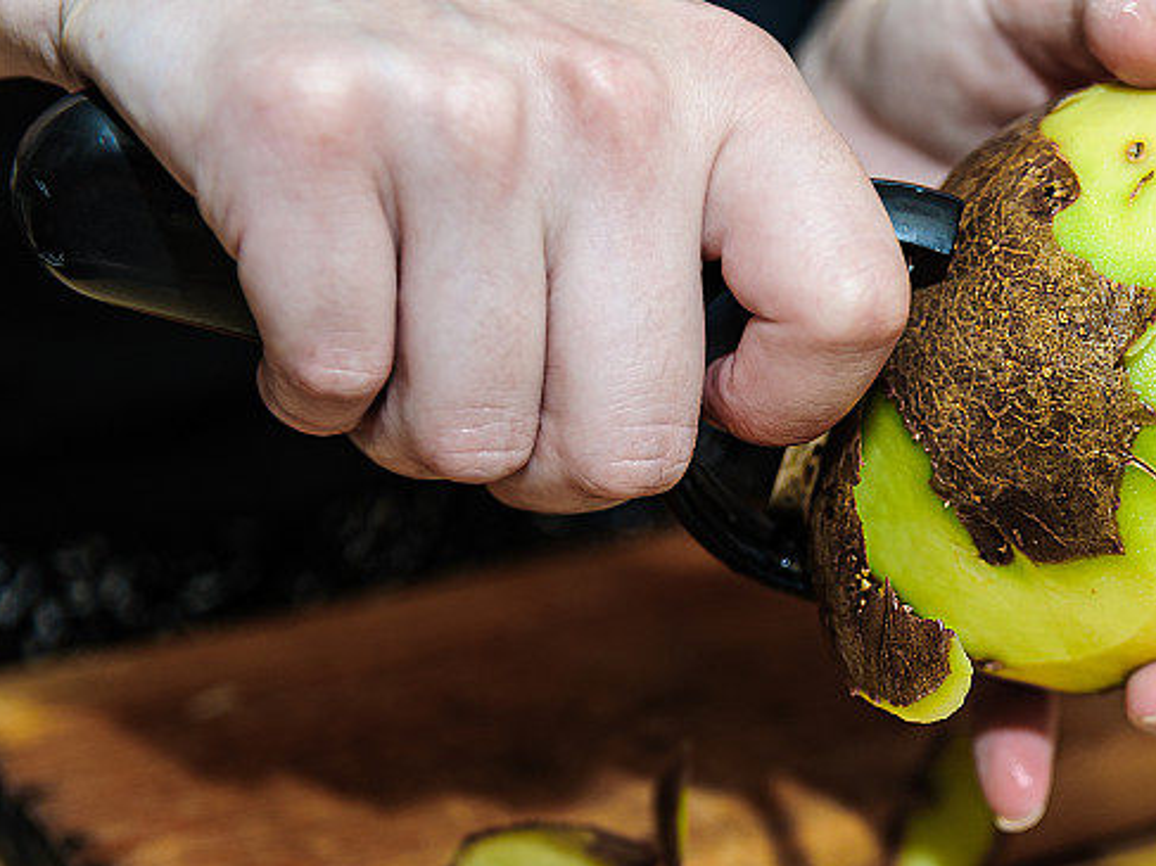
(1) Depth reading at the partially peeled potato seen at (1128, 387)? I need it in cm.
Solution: 42.6 cm.
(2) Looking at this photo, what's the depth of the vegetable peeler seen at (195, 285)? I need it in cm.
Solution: 41.4 cm.
